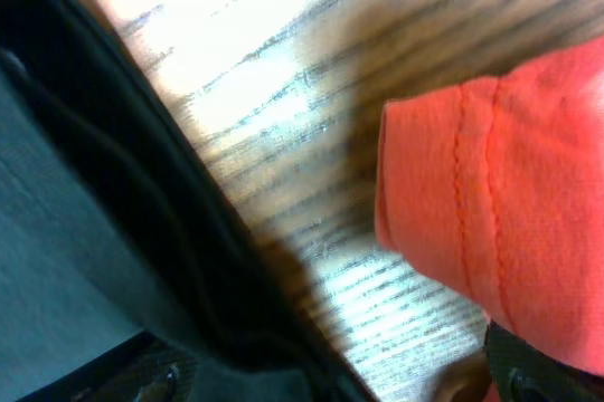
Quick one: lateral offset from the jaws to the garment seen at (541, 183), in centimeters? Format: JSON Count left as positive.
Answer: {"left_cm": -3.2}
